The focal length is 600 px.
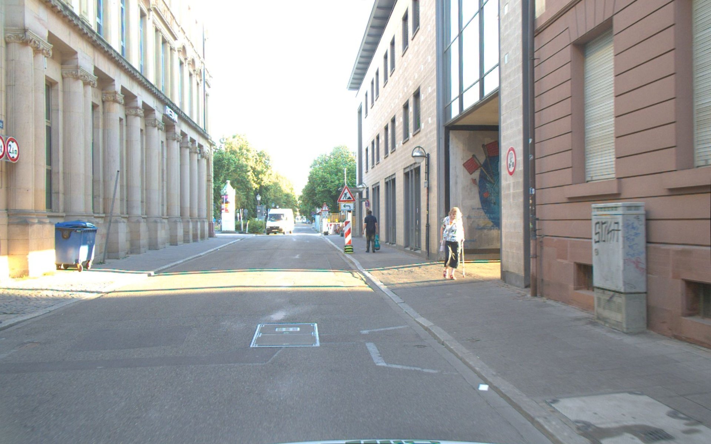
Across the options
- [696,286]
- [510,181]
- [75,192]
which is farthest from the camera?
[75,192]

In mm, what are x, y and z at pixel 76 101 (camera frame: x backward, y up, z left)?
(-18752, 3487, 8924)

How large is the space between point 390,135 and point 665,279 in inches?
918

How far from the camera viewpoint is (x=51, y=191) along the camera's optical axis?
59.6 ft

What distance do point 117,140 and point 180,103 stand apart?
13.9 metres

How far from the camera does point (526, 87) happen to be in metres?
11.8

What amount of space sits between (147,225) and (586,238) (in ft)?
76.1

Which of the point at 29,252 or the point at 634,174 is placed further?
the point at 29,252

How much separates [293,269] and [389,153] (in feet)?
42.7

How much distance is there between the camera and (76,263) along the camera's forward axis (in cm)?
1702

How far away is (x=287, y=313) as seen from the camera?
9880 millimetres

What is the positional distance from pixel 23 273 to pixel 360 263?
10.2 m

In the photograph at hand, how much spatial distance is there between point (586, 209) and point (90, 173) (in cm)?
1618

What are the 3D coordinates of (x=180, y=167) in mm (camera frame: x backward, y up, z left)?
(-33874, 2762, 10217)

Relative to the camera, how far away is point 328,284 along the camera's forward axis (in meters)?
14.4

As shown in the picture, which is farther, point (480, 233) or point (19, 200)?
point (480, 233)

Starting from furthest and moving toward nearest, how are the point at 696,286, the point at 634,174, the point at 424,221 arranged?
the point at 424,221 → the point at 634,174 → the point at 696,286

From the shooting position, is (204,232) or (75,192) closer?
(75,192)

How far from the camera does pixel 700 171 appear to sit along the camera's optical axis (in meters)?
6.48

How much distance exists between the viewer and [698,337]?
6.57 m

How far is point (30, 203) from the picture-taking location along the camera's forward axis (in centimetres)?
1518

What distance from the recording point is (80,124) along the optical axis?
1879 centimetres

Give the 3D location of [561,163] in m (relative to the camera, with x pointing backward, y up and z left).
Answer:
(-10.09, 0.88, -3.38)
